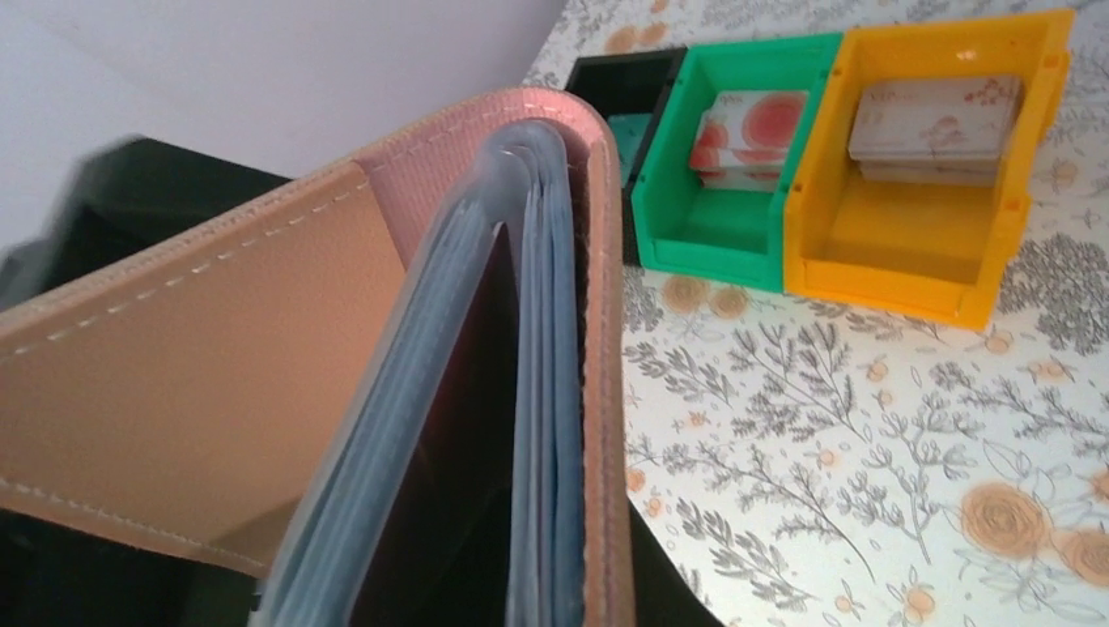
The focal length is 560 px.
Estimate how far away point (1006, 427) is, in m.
0.329
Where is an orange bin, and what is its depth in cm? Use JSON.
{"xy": [899, 247], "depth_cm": 39.2}
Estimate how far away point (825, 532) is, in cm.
36.4
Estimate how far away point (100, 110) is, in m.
0.474
